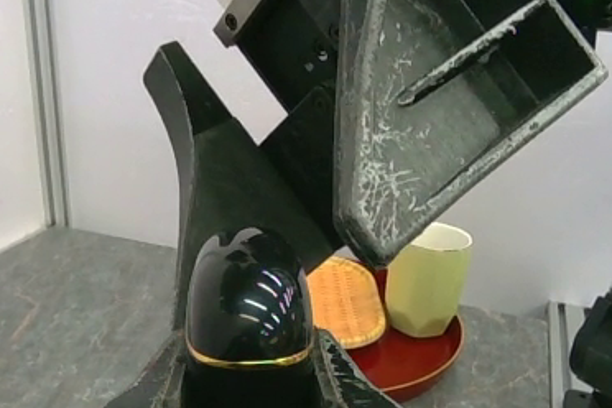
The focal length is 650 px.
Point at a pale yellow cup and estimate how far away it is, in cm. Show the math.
Location: (430, 270)
Edges: (410, 334), (441, 225)
Apparent span = sqrt((441 - 410)**2 + (334 - 225)**2) = 113 px
Physical span ~ 12.3 cm
Distance = focal length * physical span / apparent span = 650 * 12.3 / 113 = 70.8 cm
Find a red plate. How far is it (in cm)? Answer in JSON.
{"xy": [402, 366], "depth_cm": 65.6}
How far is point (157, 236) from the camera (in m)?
0.97
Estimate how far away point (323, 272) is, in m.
0.80
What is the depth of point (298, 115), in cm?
22.5
